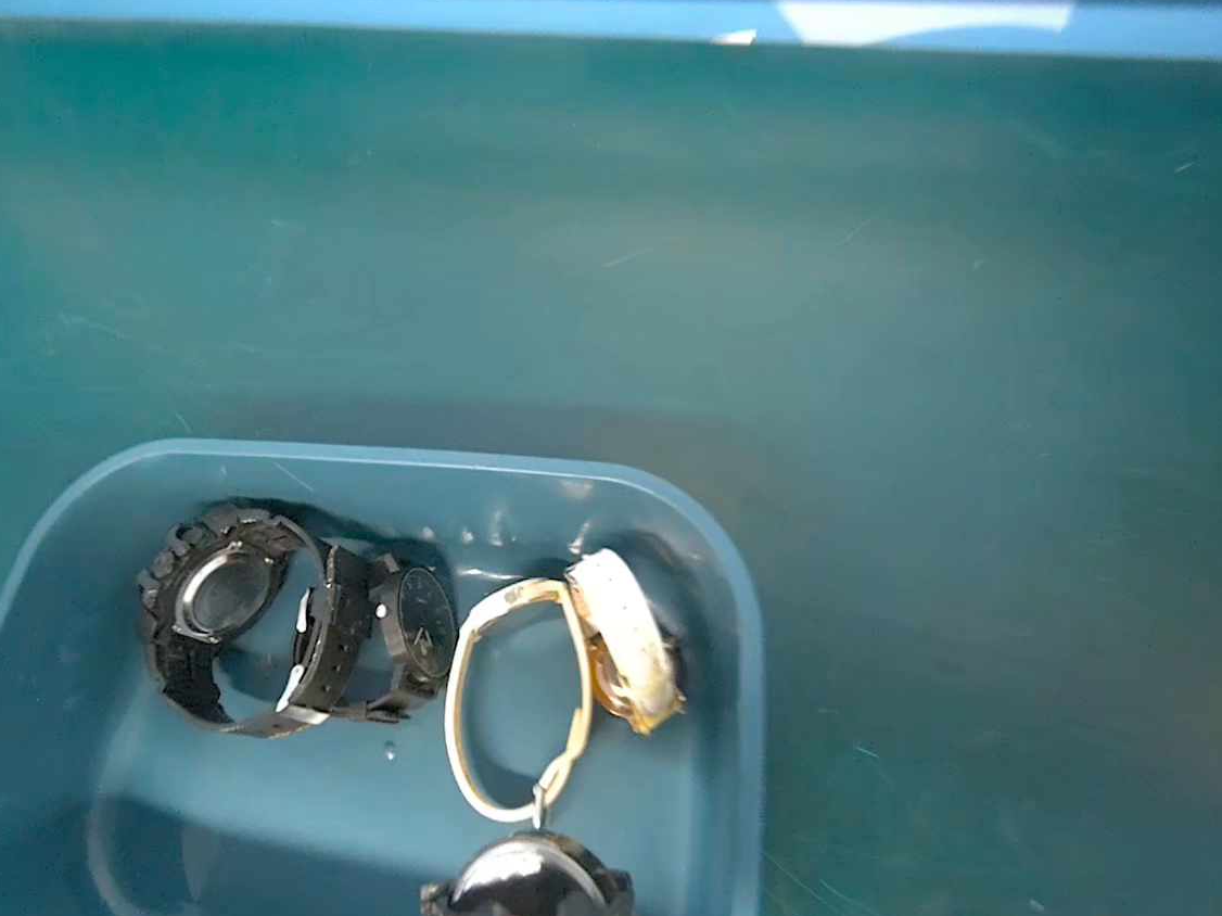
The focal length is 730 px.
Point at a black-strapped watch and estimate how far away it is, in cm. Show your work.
Position in the image: (214, 577)
Edges: (139, 576), (353, 668)
Apparent size = √((353 - 139)² + (668 - 576)²) = 233 px
True size ≈ 8.1 cm
Depth = focal length · true size / apparent size = 730 · 8.1 / 233 = 25.4 cm
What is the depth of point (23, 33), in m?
0.50
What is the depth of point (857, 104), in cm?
35.3
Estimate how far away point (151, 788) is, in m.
0.28
